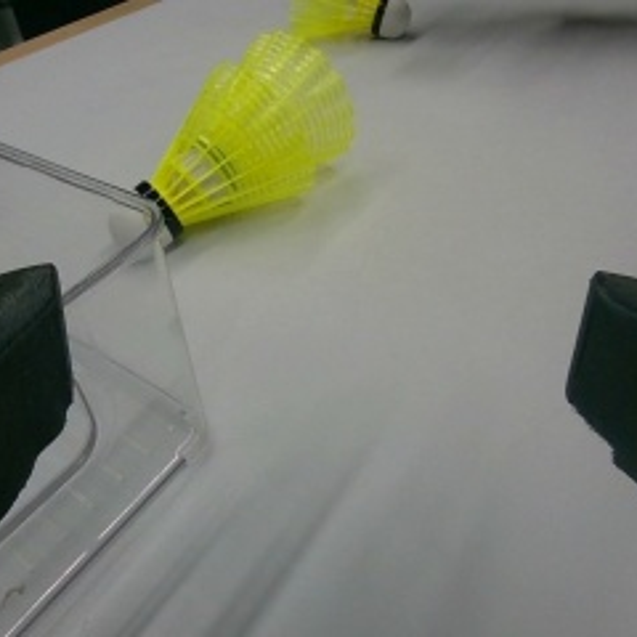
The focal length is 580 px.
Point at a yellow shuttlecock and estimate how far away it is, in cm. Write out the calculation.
Pixel: (293, 67)
Opposite edges: (260, 36), (350, 141)
Size in pixels = sqrt((350 - 260)^2 + (141 - 36)^2) = 138 px
Physical size: about 6.1 cm
Distance = focal length * physical size / size in pixels = 580 * 6.1 / 138 = 25.6 cm
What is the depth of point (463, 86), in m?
0.345
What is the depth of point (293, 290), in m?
0.222
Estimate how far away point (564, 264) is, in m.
0.220
